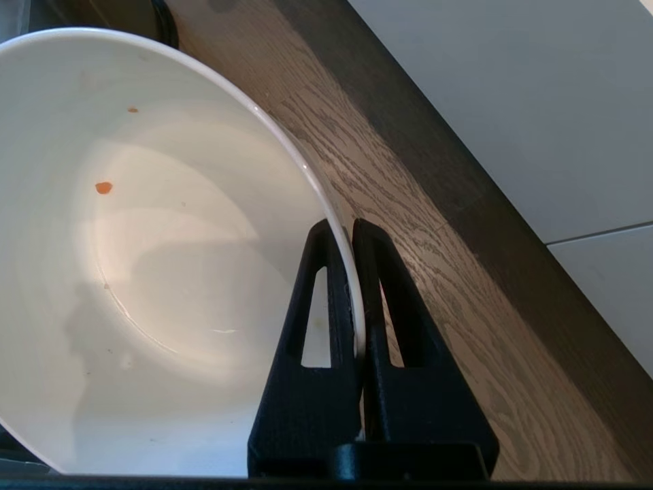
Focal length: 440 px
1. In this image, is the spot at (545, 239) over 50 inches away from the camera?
No
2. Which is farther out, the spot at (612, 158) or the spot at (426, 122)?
The spot at (426, 122)
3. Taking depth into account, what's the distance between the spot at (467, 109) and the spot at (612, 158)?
Approx. 7.2 inches
